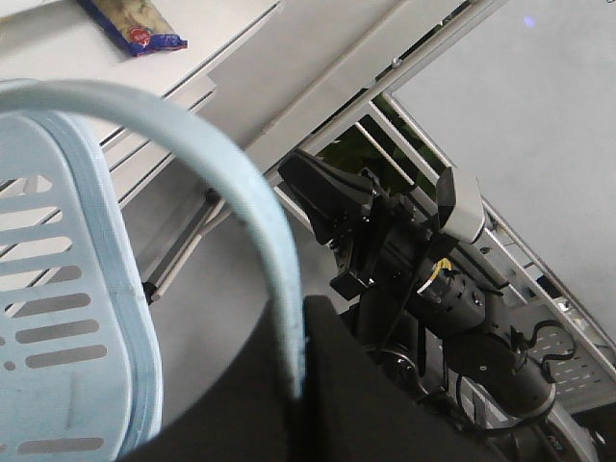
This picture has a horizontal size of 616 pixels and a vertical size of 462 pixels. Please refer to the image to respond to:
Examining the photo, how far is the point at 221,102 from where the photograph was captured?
62.09 inches

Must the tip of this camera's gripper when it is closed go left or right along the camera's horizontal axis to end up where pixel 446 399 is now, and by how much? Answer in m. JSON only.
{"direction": "right", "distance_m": 0.110}

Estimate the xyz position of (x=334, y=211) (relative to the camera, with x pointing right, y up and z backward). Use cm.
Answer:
(3.0, -0.4, -37.5)

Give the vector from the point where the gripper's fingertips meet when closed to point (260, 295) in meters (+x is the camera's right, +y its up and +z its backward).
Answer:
(-0.123, -0.275, -1.506)

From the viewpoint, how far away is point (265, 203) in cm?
8.7

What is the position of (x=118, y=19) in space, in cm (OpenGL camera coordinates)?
(-24.2, 25.5, -65.9)

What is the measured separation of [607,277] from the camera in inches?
45.99

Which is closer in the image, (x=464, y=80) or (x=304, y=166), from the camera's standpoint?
(x=304, y=166)

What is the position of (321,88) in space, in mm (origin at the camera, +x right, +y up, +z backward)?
(79, 363, -1463)

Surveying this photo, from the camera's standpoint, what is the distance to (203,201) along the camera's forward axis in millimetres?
1693

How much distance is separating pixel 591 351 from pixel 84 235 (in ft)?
4.752

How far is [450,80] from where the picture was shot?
102.3cm

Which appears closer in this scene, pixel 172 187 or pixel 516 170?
pixel 516 170

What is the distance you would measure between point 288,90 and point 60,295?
1295mm

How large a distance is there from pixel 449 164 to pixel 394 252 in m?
0.811

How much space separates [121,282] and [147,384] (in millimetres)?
64

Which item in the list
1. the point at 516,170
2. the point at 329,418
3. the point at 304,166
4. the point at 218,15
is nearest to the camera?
the point at 329,418

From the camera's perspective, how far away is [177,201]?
160.8 cm

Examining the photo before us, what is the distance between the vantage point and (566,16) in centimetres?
91.5

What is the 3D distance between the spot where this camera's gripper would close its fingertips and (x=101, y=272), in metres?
0.189

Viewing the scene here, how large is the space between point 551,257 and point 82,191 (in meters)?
1.191

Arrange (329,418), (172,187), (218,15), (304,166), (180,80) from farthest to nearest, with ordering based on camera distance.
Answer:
(172,187), (218,15), (180,80), (304,166), (329,418)

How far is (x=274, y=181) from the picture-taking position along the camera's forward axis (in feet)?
4.367

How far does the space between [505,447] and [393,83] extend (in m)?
0.829

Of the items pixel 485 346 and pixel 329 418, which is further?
pixel 485 346

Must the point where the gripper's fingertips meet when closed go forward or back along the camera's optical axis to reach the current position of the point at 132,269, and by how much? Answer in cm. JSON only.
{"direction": "forward", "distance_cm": 15.6}

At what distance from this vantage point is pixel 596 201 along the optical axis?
1071 mm
